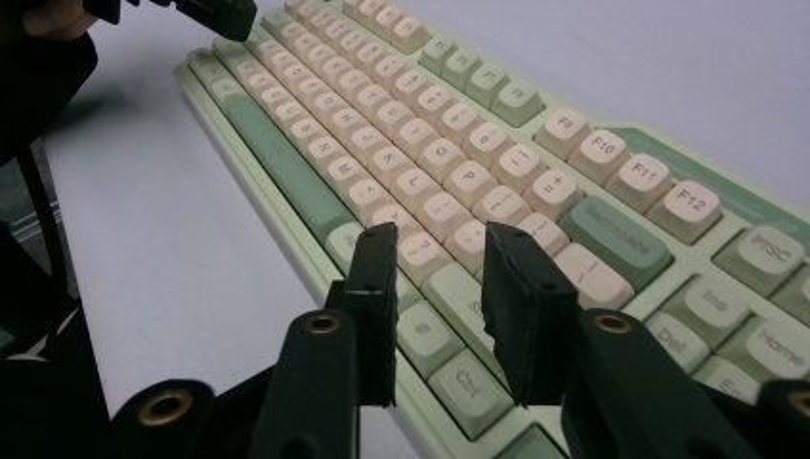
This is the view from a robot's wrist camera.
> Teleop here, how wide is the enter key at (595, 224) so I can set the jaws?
1.8 cm.
